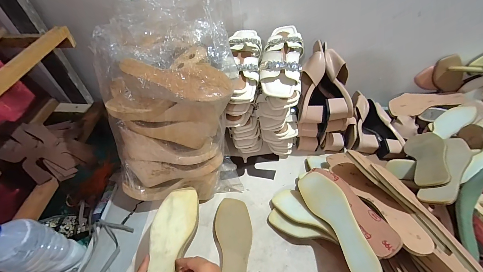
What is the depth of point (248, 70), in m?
0.519
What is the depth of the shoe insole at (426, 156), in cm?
52.4
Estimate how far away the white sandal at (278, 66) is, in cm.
53.3
